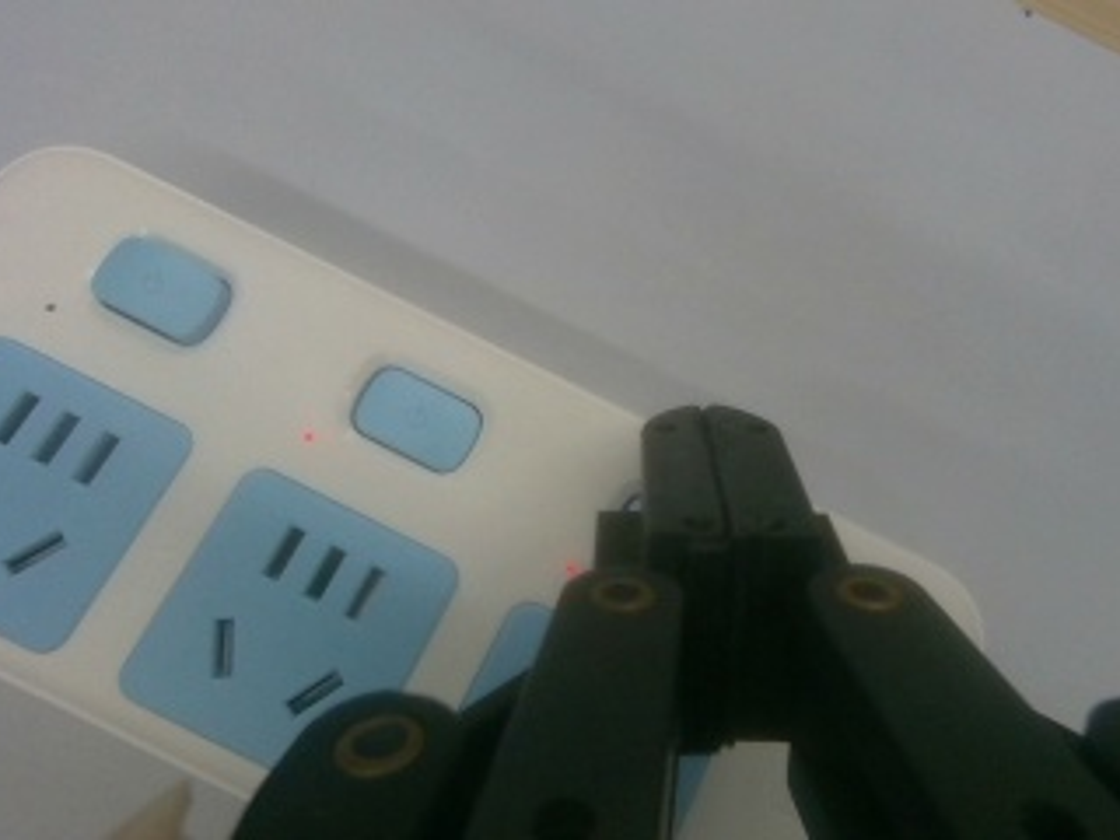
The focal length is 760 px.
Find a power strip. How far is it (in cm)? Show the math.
Pixel: (236, 474)
Opposite edges: (100, 727), (325, 268)
Apparent size = √((325 − 100)² + (727 − 268)²) = 511 px
Real size ≈ 6.9 cm
Distance from the camera = focal length × real size ÷ apparent size = 760 × 6.9 ÷ 511 = 10.3 cm
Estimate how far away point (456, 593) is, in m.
0.11
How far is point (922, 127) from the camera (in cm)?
17.1
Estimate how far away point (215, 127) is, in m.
0.15
